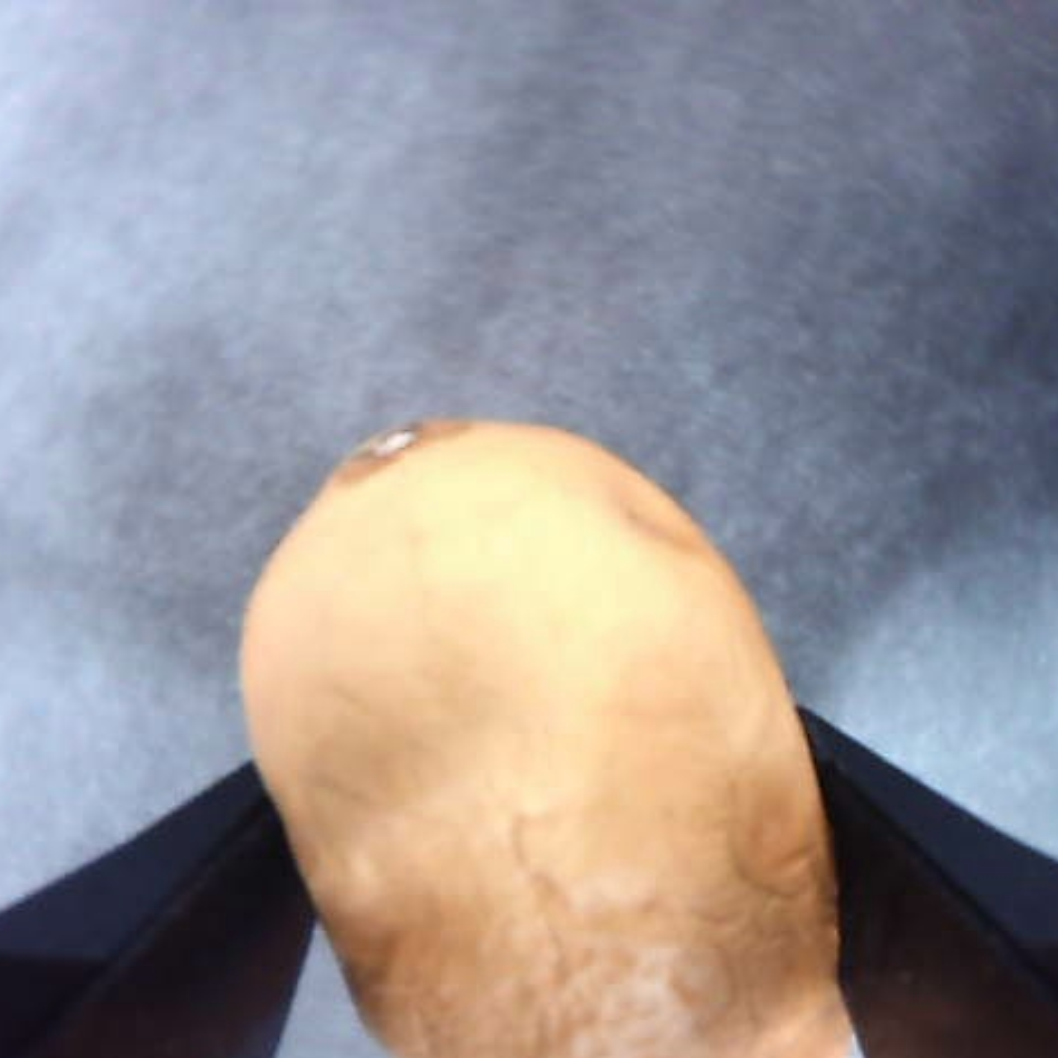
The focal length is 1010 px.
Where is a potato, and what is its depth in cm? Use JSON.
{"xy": [535, 761], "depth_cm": 9.1}
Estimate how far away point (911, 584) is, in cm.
15.9
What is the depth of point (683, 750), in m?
0.094
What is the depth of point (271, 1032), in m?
0.107
